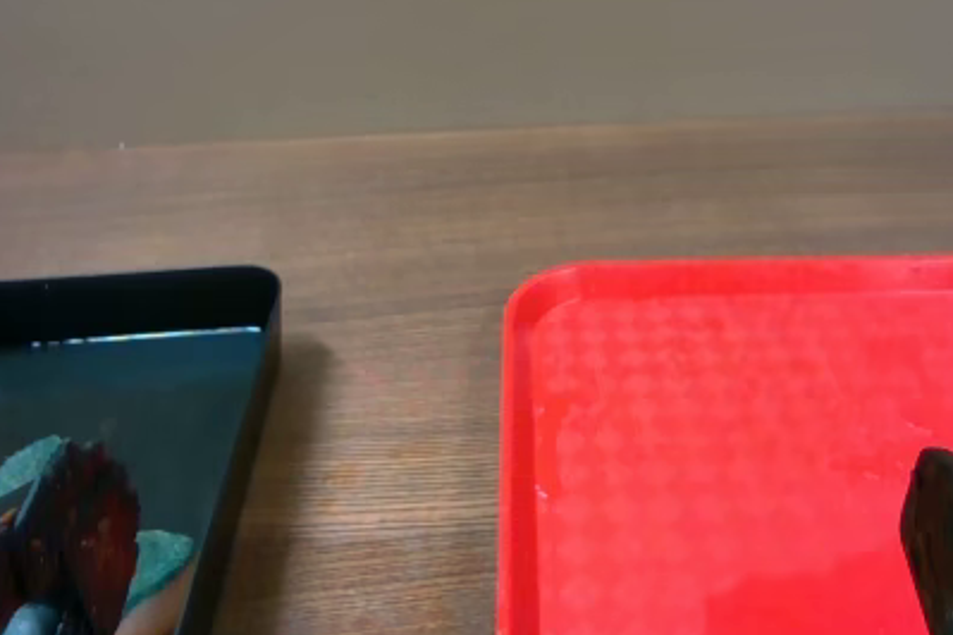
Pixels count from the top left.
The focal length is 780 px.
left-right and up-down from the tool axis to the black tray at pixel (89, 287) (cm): left by 20.6, then down by 12.0
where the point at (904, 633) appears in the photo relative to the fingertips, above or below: below
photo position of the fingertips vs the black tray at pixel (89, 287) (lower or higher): lower
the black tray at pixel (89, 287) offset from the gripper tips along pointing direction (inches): 9.7
